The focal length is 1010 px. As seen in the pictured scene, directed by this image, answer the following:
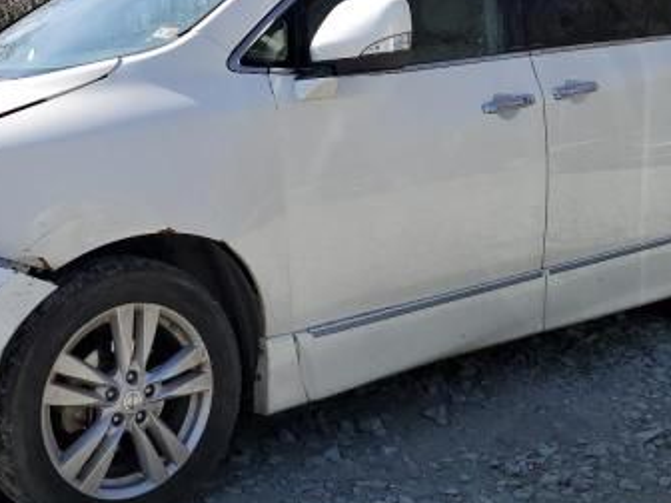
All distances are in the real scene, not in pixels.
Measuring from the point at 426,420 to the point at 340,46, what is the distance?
1.49m

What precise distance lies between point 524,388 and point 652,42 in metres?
1.61

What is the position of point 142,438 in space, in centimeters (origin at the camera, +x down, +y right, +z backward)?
(55, -57, -296)

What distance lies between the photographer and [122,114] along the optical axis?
2868 millimetres

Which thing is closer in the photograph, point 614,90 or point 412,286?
point 412,286

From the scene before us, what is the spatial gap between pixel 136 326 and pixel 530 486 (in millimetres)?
1399

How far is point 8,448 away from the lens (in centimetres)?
267

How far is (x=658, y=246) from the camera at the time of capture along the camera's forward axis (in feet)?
14.9

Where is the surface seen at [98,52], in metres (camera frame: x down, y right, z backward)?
(-0.66, -0.78, -3.27)

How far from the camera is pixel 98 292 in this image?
2774mm

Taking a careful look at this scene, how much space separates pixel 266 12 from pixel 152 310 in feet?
3.41

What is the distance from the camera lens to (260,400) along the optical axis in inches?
128

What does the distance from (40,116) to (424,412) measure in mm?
1939

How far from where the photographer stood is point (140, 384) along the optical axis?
9.63 feet

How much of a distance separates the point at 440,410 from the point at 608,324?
1.48m

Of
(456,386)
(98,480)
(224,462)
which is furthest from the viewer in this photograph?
(456,386)

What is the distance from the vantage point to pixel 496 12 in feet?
12.8

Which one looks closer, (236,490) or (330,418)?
(236,490)

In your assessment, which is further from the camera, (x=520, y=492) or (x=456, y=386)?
(x=456, y=386)

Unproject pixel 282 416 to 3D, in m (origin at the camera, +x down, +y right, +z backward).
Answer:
(0.63, -0.21, -3.88)

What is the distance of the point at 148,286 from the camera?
2.88 meters

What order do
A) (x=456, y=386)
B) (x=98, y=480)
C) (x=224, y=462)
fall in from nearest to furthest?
(x=98, y=480)
(x=224, y=462)
(x=456, y=386)

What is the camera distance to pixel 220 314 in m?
3.06
